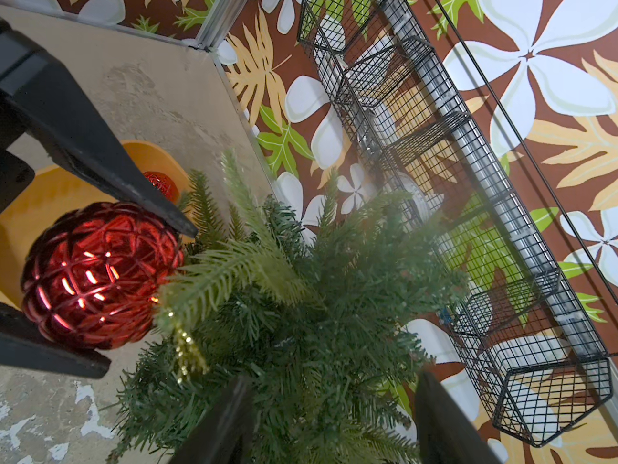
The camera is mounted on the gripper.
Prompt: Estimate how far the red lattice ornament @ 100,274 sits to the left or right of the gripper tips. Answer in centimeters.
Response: 8.3 centimeters left

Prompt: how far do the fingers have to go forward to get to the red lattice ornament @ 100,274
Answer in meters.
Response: about 0.028 meters

